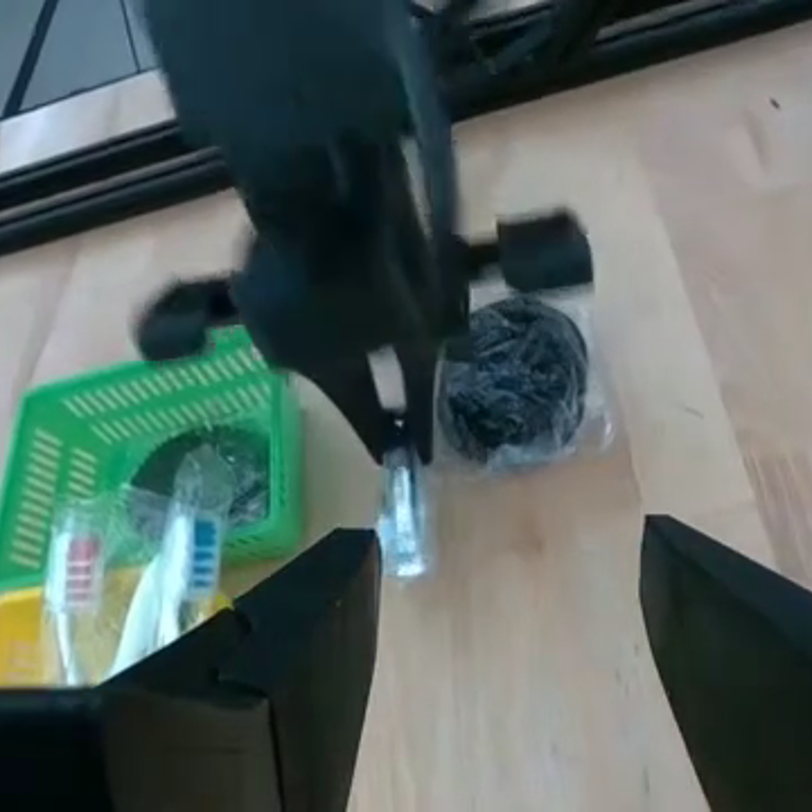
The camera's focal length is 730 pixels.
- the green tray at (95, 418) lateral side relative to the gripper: left
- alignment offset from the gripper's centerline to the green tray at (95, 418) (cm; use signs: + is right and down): [-20.2, 8.6]
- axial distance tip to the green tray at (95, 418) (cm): 28.3
